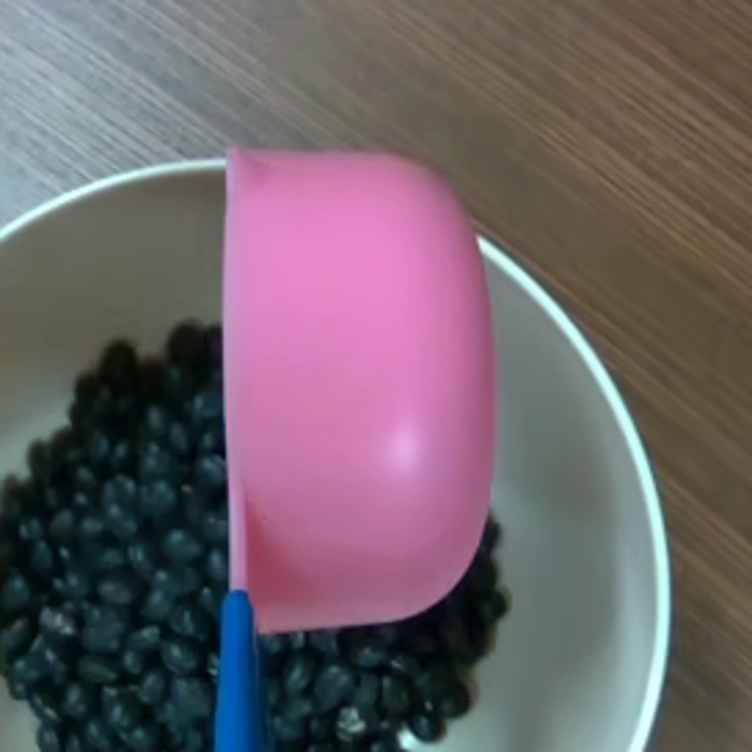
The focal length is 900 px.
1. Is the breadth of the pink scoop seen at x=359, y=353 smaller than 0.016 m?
no
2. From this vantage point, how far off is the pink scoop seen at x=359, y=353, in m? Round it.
Roughly 0.11 m from the viewpoint.
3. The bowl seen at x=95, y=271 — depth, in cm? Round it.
Estimated at 20 cm.
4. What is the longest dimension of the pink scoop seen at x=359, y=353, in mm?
Estimated 63 mm.
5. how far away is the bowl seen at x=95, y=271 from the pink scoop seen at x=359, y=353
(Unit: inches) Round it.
Estimated: 4 in.
